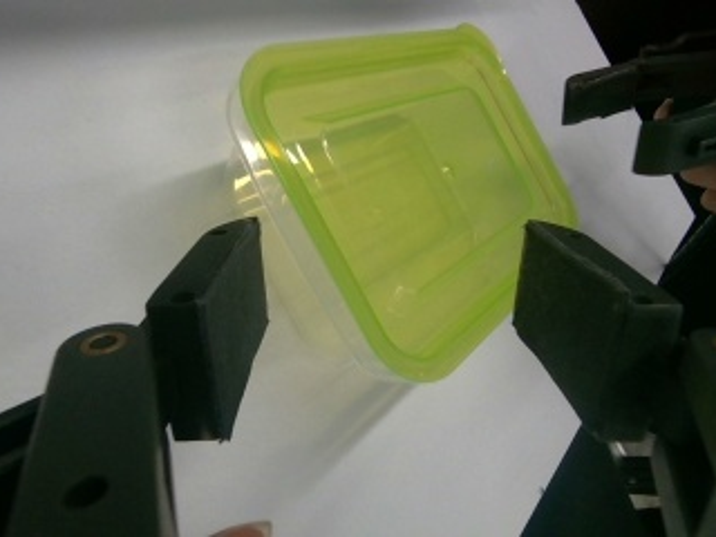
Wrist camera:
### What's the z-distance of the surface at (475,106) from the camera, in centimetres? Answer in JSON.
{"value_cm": 22.0}

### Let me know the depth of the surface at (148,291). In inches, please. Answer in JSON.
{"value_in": 5.9}

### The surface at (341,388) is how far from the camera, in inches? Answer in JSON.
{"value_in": 7.1}

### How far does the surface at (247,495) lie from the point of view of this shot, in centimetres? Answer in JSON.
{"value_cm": 14.8}

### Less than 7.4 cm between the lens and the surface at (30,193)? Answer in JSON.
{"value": false}

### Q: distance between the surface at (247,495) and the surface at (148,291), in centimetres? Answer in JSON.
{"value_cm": 6.9}

